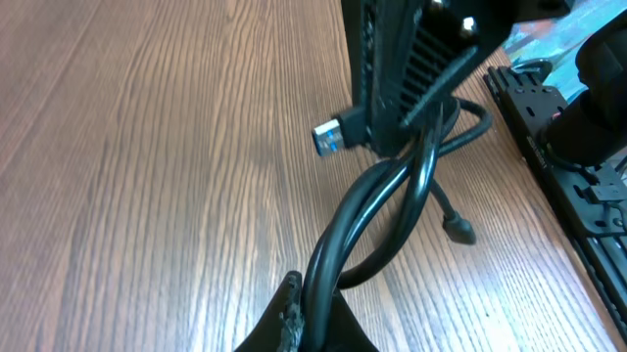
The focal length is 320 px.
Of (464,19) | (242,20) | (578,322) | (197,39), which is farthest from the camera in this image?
(242,20)

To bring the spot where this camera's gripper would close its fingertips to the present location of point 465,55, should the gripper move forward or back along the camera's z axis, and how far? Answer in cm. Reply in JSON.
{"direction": "forward", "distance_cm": 4.1}

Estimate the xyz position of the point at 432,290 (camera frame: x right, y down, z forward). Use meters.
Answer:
(0.106, 0.103, 0.285)

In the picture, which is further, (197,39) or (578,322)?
(197,39)

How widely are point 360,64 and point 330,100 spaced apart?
0.915ft

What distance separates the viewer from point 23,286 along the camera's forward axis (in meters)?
0.27

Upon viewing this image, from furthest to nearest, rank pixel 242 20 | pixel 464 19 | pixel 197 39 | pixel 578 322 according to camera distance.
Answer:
pixel 242 20
pixel 197 39
pixel 578 322
pixel 464 19

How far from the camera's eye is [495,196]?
1.123ft

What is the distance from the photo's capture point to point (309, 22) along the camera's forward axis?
50.1 centimetres

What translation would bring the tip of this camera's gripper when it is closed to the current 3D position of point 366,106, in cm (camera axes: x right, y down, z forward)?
(2.4, -6.4, 4.2)

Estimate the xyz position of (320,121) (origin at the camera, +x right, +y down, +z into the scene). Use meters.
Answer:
(0.008, -0.067, 0.389)

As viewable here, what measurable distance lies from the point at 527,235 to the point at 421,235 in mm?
109

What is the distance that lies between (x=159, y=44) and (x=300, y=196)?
32.1cm

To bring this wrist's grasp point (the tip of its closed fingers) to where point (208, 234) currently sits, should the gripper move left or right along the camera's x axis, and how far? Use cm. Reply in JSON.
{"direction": "left", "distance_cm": 10.1}

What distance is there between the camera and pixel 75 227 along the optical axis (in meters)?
0.30

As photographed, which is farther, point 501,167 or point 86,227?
point 501,167

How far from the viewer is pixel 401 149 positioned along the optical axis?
0.15 meters

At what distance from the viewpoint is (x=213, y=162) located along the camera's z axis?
0.35 meters

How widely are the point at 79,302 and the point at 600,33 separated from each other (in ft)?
1.62

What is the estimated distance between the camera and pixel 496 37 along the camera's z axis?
13.5 centimetres

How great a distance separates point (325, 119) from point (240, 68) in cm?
14.6

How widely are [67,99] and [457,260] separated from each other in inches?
18.98

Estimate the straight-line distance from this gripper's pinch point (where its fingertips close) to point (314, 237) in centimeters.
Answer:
21.4

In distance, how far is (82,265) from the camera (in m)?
0.28

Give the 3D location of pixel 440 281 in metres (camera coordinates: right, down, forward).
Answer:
(0.115, 0.096, 0.291)

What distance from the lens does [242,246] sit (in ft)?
0.98
